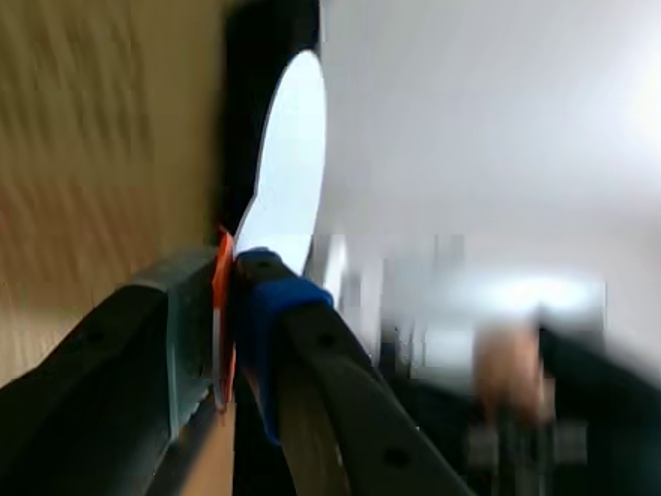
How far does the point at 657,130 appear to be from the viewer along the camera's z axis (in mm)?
1667

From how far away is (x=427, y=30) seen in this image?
143.0cm

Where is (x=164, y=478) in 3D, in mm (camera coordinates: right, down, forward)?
(-133, 185, 459)

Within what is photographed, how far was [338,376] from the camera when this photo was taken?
8.1cm

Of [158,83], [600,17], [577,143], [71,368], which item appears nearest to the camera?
[71,368]

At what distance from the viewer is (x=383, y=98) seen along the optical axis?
1.715 meters

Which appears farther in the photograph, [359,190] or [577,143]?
[359,190]

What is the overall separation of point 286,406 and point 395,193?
7.280 ft

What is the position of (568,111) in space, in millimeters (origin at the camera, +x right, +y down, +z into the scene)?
(645, -370, 1649)

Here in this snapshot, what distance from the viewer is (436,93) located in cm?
166.5

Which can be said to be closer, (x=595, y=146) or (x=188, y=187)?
(x=188, y=187)

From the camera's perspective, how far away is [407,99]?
1.707 meters

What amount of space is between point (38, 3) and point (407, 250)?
7.976 feet

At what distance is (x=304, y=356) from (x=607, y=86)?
1651 millimetres

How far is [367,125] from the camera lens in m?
1.870

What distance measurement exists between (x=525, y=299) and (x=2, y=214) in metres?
2.482

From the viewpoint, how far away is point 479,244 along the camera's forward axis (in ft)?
8.206

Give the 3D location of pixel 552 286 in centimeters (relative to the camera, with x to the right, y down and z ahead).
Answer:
(89.6, 15.6, 245.8)

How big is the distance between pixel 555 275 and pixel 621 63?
1.179 meters

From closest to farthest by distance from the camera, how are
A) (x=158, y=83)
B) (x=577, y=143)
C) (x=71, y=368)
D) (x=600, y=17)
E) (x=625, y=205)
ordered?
(x=71, y=368) < (x=158, y=83) < (x=600, y=17) < (x=577, y=143) < (x=625, y=205)

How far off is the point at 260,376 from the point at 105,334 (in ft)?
0.100

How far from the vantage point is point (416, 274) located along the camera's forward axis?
2.509 meters

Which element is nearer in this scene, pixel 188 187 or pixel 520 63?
pixel 188 187
